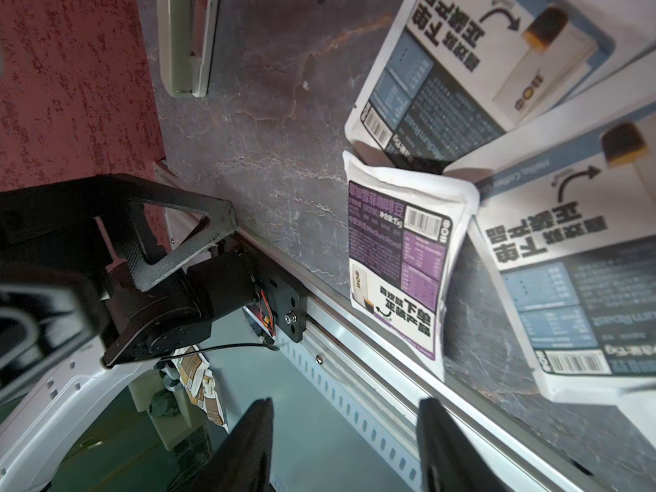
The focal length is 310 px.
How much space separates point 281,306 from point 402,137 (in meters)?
0.224

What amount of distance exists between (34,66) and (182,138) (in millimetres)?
201

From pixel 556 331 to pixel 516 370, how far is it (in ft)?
0.156

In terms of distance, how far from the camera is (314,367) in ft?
1.110

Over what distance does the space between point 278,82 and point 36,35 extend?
387 millimetres

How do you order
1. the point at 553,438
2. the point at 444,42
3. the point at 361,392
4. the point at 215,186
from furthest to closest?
the point at 215,186 → the point at 361,392 → the point at 553,438 → the point at 444,42

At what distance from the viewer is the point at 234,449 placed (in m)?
0.075

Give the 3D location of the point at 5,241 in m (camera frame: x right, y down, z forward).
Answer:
(-0.136, -0.002, 0.135)

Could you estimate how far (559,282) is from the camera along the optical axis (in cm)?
12.7

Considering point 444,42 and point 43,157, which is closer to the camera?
point 444,42

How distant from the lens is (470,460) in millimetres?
70

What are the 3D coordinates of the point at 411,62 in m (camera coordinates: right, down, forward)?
(0.042, -0.086, 0.151)

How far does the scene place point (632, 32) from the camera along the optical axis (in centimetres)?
9.5

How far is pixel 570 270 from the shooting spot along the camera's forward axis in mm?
122

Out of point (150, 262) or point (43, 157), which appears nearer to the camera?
point (150, 262)

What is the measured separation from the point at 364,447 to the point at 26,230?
0.316 m

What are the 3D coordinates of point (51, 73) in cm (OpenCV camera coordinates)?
(-37.1, -21.6, 42.5)

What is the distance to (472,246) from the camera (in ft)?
0.558

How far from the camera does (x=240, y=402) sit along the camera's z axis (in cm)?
61.3

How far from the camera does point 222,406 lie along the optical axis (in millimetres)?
663

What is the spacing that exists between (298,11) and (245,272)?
0.241 metres

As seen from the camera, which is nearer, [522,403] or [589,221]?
[589,221]

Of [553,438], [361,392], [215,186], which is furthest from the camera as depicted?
[215,186]
